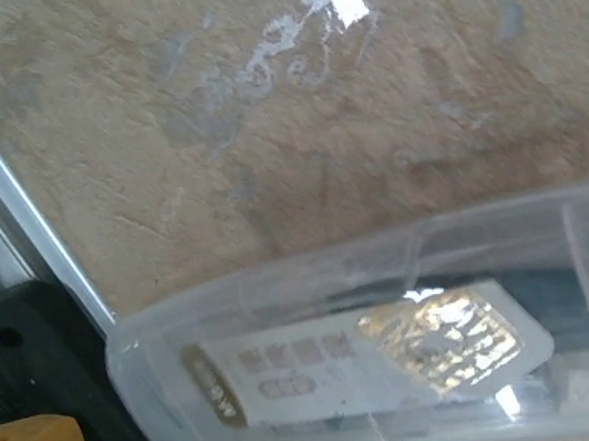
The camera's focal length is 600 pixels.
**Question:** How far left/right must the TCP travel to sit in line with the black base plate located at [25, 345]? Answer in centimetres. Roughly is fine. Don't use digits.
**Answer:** left ten centimetres

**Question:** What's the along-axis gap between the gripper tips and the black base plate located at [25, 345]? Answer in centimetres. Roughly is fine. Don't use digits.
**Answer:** six centimetres

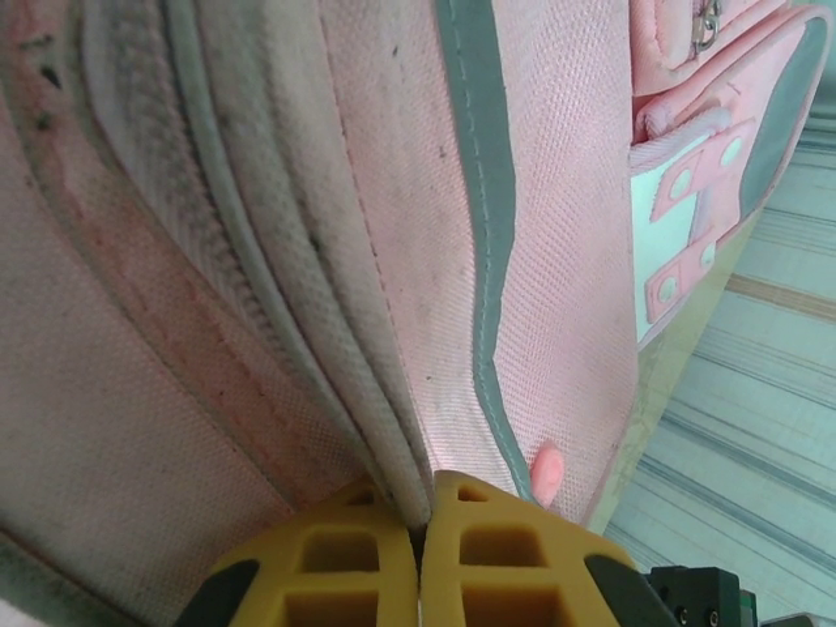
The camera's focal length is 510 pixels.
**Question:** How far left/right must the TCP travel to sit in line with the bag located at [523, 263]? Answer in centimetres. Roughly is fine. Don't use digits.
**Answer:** right three centimetres

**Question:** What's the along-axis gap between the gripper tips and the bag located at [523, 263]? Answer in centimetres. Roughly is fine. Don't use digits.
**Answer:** six centimetres

